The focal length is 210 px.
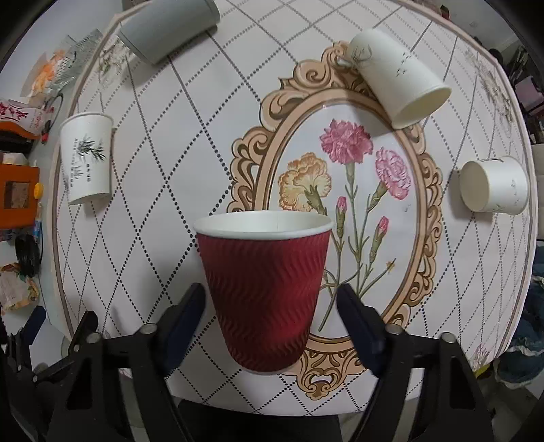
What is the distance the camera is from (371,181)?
167 mm

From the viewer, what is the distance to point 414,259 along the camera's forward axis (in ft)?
0.554

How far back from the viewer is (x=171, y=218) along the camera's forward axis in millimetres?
182

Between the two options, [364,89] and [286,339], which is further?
[364,89]

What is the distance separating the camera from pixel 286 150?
17.0 cm

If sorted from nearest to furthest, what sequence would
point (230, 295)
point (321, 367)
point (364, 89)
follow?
1. point (230, 295)
2. point (364, 89)
3. point (321, 367)

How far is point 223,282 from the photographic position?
103 mm

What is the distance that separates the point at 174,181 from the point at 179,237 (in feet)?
0.174

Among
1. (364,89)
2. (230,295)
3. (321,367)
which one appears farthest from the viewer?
(321,367)

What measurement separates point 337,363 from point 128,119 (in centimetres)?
36.2

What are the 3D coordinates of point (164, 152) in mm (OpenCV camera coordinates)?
(-105, -77, 178)

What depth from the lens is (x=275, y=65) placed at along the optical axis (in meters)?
0.164

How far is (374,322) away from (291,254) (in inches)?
1.94

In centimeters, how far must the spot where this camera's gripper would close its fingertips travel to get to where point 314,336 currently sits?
9.4

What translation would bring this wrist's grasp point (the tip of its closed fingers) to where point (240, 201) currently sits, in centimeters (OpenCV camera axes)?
(-2.6, -6.2, 4.7)

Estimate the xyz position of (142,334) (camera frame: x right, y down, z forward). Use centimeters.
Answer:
(-5.2, 4.2, 6.6)

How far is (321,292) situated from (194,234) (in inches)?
4.97

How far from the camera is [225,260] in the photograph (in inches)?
3.84

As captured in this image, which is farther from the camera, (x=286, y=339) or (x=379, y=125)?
(x=379, y=125)

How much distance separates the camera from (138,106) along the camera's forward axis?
0.579 ft

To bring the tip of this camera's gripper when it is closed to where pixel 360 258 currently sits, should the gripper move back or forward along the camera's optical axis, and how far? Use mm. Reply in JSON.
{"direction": "forward", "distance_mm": 43}

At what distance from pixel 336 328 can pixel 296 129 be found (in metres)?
0.188

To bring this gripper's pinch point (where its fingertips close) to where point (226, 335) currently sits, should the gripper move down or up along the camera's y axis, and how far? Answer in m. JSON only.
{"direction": "down", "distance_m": 0.032}

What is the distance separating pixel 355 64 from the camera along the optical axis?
13.9 cm

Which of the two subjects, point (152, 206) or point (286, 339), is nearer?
point (286, 339)

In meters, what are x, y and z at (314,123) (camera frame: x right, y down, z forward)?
(0.039, -0.096, 0.167)

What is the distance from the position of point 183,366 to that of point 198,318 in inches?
6.48
